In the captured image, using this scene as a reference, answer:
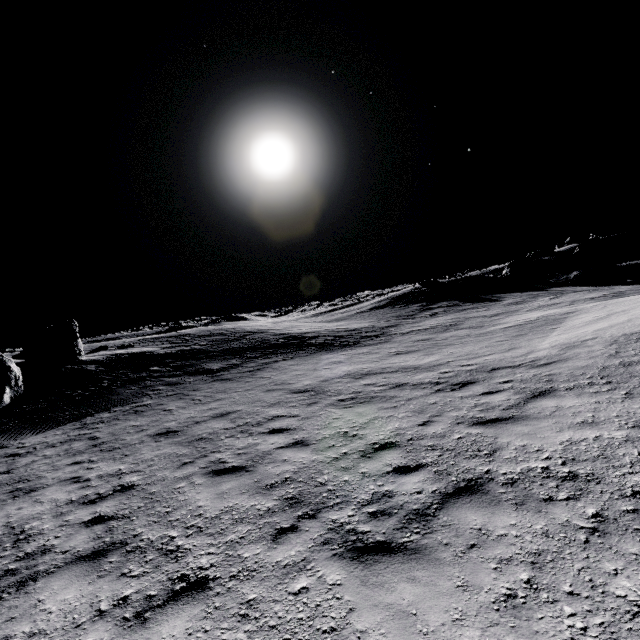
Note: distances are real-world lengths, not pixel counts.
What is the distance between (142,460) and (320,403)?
17.0 feet

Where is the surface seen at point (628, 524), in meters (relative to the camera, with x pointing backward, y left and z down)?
(-3.51, -3.38, 2.24)

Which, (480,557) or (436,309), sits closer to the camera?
(480,557)

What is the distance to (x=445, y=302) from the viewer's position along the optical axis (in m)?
31.5

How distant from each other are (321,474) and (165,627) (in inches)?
124

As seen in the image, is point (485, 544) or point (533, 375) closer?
point (485, 544)

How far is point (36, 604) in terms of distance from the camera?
4.22m

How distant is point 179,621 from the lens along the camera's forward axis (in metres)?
3.55

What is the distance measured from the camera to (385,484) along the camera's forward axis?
17.7ft

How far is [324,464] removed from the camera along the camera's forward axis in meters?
6.47

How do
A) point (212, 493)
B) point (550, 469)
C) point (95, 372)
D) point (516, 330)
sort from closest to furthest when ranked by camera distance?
point (550, 469)
point (212, 493)
point (516, 330)
point (95, 372)

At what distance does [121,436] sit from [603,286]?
35.5 metres

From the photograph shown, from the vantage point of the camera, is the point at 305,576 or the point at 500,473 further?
the point at 500,473

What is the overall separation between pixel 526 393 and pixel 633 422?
8.01ft

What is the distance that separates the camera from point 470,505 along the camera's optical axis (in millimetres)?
4391

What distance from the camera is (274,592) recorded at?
12.1 feet

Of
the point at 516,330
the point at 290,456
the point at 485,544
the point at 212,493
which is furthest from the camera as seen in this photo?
the point at 516,330

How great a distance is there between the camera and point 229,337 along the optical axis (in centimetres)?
2653

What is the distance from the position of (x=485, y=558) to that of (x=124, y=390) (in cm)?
1743

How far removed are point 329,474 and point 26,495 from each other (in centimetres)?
745

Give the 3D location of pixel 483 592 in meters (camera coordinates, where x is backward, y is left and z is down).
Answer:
(-3.15, -1.61, 2.68)

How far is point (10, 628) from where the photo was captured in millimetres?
3916

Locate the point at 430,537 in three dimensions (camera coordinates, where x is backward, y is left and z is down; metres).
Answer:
(-4.02, -1.39, 2.73)
